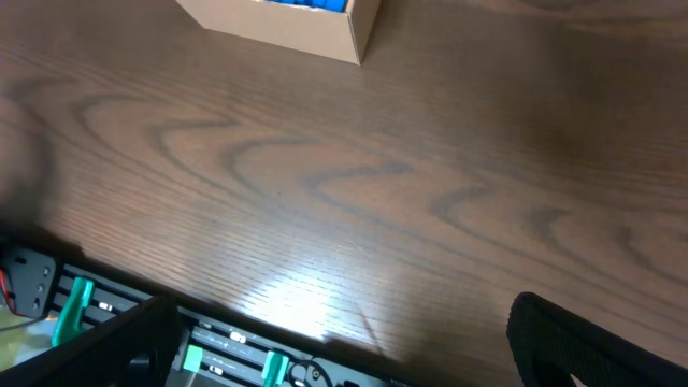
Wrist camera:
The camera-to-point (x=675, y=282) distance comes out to 32.1 cm.
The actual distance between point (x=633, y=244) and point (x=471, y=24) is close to 26.7 cm.
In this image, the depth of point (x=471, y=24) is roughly 36.0 cm.
